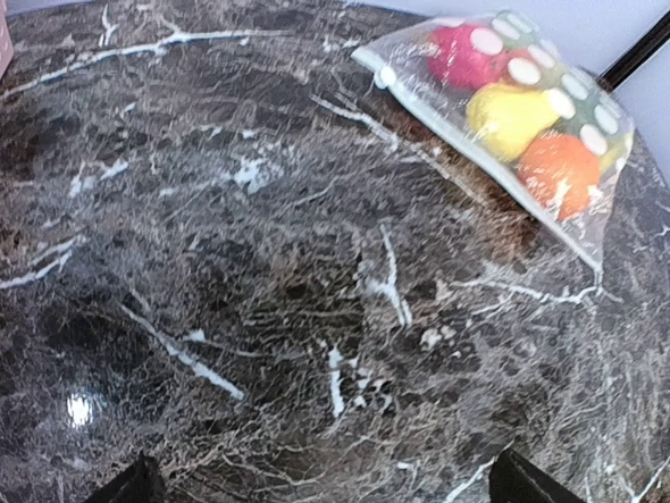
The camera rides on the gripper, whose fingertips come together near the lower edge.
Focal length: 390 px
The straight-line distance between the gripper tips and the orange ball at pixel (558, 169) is two hundred eighty-seven millimetres.
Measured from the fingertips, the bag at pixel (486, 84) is three hundred twenty-three millimetres away.
